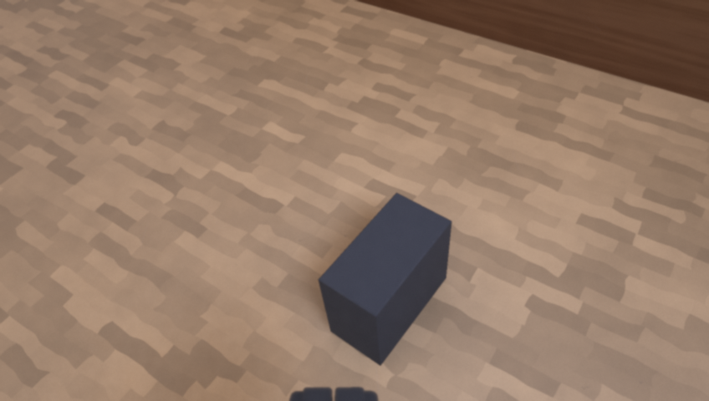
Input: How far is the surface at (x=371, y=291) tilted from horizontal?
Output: 0 deg
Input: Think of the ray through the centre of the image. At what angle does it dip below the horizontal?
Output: 50 deg
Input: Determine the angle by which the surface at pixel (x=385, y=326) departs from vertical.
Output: 0 deg
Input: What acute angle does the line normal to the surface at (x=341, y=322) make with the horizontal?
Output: 0 deg
